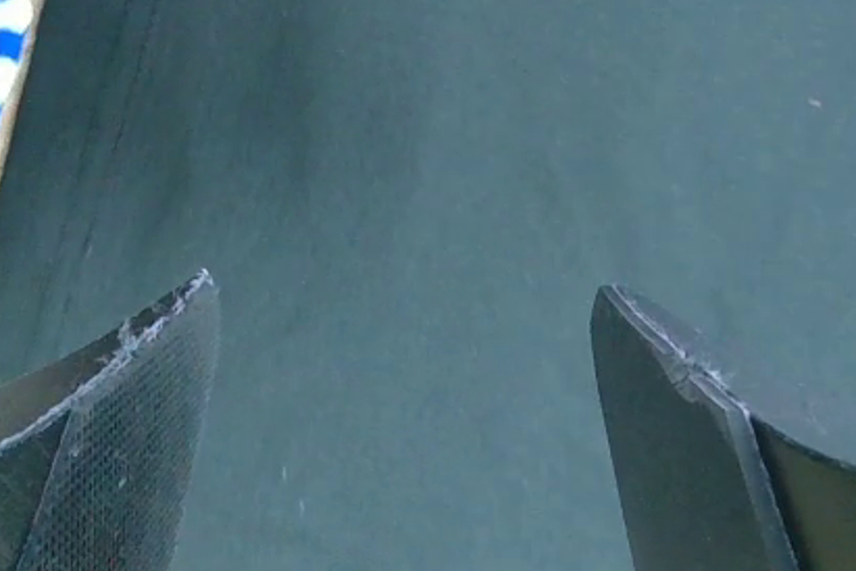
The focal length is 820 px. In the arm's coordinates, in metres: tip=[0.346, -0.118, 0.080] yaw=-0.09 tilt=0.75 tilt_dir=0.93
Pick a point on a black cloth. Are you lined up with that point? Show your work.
Black cloth: pixel (471, 9)
Where the gripper would land if it went straight down: (296, 207)
Error right in the image: about 0.049 m
Error up in the image: about 0.049 m
Image right, in the arm's axes = (cos(yaw), sin(yaw)) = (cos(-0.09), sin(-0.09)) = (0.996, -0.090)
Image up, in the arm's axes = (-sin(yaw), cos(yaw)) = (0.090, 0.996)
Move = error right * image right + error up * image up = 0.049 * (0.996, -0.090) + 0.049 * (0.090, 0.996) = (0.053, 0.044) m
New position = tip + move = (0.346, -0.118) + (0.053, 0.044) = (0.399, -0.074) m
Length of the move = sqrt(0.053^2 + 0.044^2) = 0.069 m
Lined up (within 0.02 m)? 0.069 >= 0.02, so no
